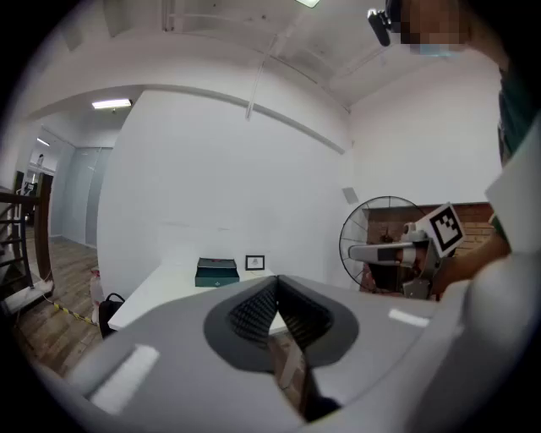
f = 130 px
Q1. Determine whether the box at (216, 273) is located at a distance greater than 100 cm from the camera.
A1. no

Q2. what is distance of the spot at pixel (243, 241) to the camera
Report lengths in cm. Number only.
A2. 91.6

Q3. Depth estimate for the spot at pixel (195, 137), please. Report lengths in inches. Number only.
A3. 30.1

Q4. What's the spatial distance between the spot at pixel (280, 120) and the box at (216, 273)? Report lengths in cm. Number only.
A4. 139.1

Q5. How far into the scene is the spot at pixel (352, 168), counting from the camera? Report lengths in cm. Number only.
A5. 150.1

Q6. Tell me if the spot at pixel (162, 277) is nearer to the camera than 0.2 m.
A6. no

